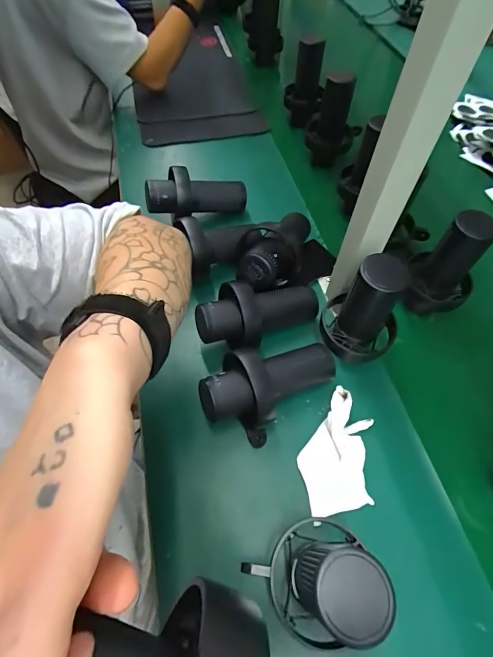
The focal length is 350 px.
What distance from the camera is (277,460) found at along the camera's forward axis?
44.6cm

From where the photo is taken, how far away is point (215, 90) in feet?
3.382

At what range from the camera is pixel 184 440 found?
481 millimetres

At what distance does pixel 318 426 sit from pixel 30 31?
85.8cm

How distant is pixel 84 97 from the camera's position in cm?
75.3

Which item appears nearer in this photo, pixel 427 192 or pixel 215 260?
pixel 215 260

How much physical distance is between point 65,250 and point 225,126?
0.677m

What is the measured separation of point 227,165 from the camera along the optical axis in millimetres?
752

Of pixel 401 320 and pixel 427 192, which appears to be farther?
pixel 427 192

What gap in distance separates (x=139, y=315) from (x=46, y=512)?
109mm

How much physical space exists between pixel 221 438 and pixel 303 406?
118mm

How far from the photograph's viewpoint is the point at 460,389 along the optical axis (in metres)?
0.778

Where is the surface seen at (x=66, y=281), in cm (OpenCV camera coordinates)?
(-13.8, -3.6, 27.2)

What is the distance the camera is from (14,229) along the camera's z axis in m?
0.246

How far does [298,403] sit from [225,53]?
0.943 m

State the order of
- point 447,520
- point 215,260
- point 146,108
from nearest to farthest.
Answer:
1. point 447,520
2. point 215,260
3. point 146,108

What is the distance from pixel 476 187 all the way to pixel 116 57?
78.2cm

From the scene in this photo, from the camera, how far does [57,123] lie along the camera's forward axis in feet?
2.554

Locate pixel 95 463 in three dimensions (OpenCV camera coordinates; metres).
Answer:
(-0.058, 0.051, 0.138)

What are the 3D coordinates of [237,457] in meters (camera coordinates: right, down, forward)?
(-0.011, 0.164, 0.460)

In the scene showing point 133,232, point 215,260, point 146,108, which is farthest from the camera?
point 146,108

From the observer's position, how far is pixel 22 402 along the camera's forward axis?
0.782 ft

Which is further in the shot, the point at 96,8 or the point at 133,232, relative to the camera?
the point at 96,8
